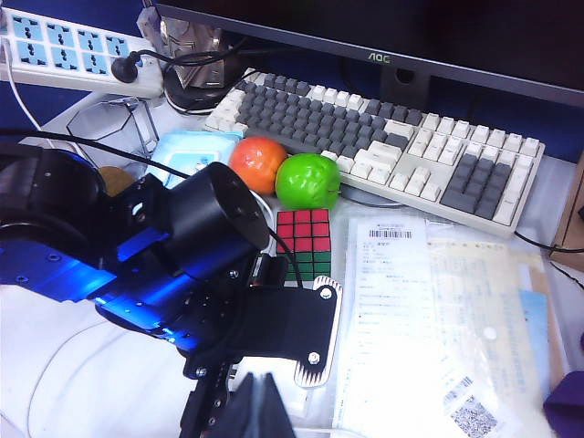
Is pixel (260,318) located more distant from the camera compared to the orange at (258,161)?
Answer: Nope.
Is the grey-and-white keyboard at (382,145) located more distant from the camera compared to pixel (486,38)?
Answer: Yep.
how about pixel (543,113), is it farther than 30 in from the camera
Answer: Nope.
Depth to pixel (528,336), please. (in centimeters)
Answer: About 39.9 cm from the camera.
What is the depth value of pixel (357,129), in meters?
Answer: Estimated at 0.557 m.
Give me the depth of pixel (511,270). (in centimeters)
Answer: Around 44.6 cm.
